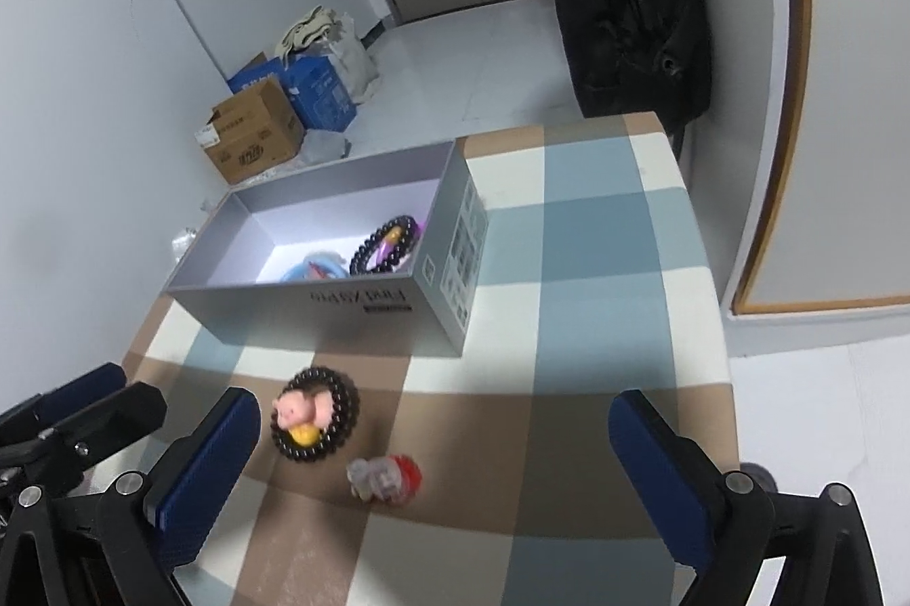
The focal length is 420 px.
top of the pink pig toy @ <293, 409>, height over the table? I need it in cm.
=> 2.1 centimetres.
